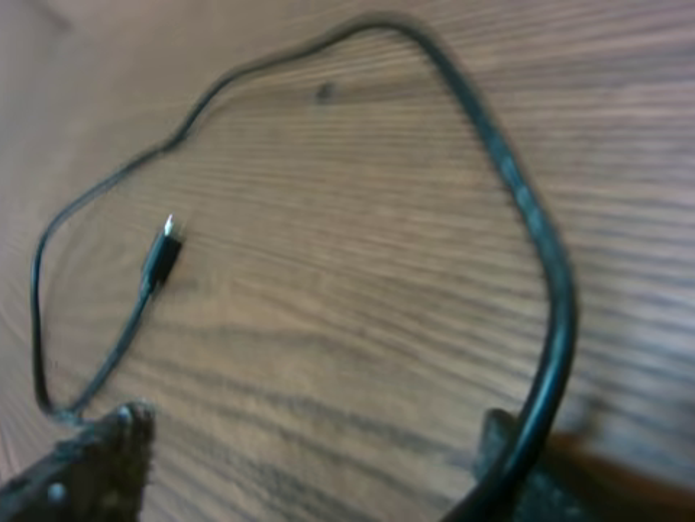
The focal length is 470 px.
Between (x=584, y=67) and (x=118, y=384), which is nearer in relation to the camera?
(x=584, y=67)

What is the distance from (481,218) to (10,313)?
346mm

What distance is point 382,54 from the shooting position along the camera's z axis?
0.184m

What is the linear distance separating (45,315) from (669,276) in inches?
12.55

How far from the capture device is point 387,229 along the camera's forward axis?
146 mm

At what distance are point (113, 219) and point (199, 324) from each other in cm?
13.7

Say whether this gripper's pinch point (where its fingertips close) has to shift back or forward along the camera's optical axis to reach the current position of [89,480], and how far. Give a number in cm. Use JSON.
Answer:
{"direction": "back", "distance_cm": 3.0}

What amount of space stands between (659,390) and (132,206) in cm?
26.3

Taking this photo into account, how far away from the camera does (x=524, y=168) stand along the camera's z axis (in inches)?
4.98

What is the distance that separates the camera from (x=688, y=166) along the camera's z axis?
4.07 inches

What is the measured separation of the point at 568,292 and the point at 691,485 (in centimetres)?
4.0

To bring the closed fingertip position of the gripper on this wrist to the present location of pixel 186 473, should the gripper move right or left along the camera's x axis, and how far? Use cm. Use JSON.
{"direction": "left", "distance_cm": 4.9}

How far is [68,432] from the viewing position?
0.210 m

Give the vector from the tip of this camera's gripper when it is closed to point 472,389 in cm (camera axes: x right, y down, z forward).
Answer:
(3.4, -0.5, 1.6)

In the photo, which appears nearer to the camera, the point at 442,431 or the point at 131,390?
the point at 442,431

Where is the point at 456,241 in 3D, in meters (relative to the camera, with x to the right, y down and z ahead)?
(0.030, -0.005, 0.130)

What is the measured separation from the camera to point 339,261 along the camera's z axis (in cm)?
15.3

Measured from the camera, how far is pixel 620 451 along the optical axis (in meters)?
0.090

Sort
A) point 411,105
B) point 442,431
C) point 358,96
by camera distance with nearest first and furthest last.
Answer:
1. point 442,431
2. point 411,105
3. point 358,96

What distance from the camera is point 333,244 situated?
0.158 metres

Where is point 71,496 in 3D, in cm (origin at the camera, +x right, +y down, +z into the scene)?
(-3.7, 3.2, 6.1)

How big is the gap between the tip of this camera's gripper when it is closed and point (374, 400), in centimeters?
3.2

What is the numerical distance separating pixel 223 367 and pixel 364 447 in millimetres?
66

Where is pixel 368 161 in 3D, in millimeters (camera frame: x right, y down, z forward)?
(7, -34, 164)

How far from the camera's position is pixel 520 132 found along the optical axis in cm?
13.2

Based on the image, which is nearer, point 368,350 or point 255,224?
point 368,350

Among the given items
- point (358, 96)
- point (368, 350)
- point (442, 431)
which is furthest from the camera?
point (358, 96)
